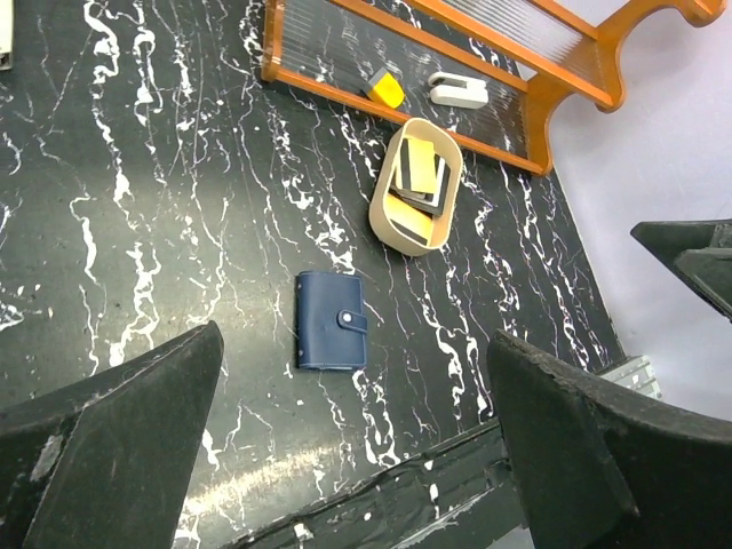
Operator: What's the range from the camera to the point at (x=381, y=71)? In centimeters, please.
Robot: 61.8 centimeters
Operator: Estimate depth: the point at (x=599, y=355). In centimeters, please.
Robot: 73.7 centimeters
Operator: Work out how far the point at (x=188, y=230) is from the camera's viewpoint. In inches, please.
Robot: 17.7 inches
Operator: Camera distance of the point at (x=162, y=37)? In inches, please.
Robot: 19.5 inches
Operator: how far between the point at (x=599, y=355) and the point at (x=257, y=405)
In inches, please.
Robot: 22.9 inches
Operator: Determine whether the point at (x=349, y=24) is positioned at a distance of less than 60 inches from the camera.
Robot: yes
